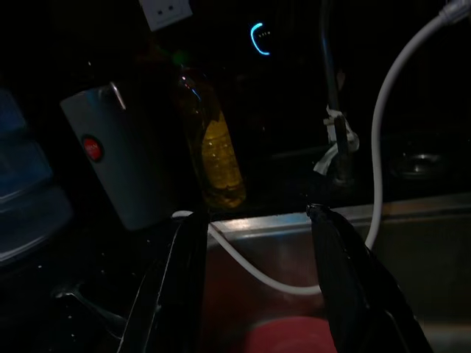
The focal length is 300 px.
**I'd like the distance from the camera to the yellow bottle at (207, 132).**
47.7 cm or so.

